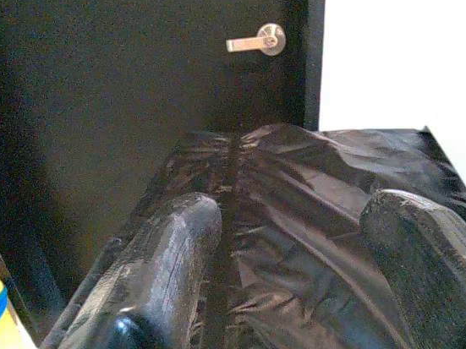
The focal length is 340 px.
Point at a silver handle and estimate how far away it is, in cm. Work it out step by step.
Pixel: (271, 40)
Opposite edges: (227, 39), (285, 39)
Size in pixels = 285 - 227 = 58 px
Actual size ≈ 12.8 cm
Depth = focal length * actual size / size in pixels = 340 * 12.8 / 58 = 75.0 cm
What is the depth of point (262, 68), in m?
0.78
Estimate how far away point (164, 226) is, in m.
0.07
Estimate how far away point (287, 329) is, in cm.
23.0
